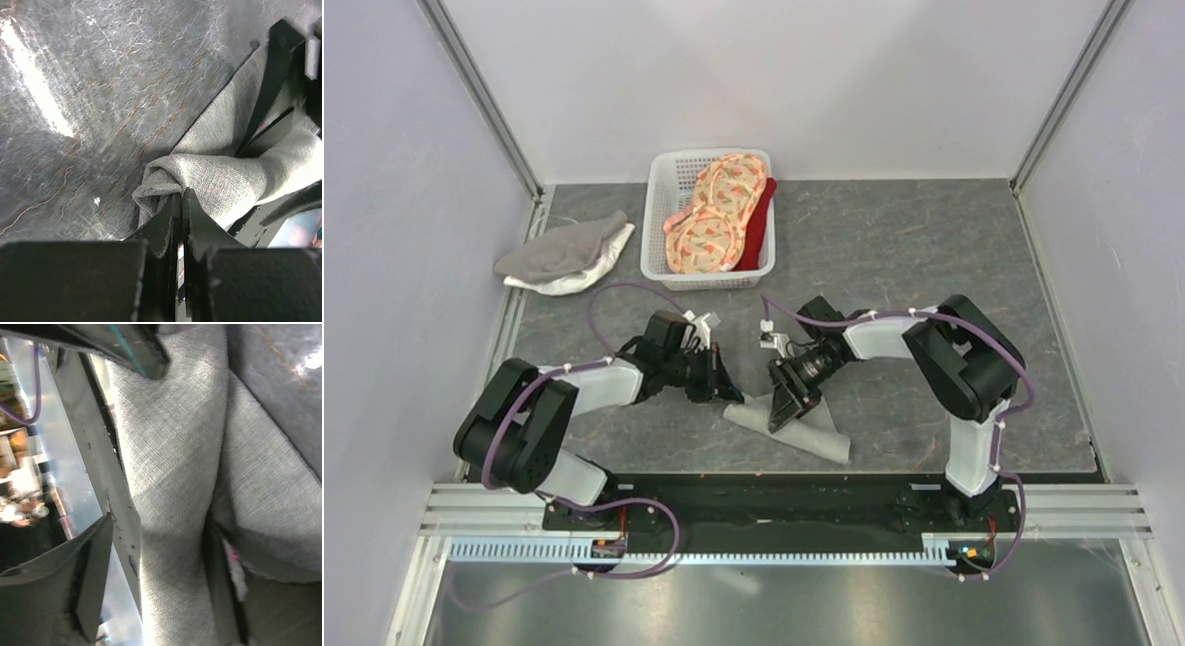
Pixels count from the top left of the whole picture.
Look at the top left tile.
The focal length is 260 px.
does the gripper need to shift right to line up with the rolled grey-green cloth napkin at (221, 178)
Yes.
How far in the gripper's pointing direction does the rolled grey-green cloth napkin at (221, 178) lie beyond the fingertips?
Approximately 1.7 cm.
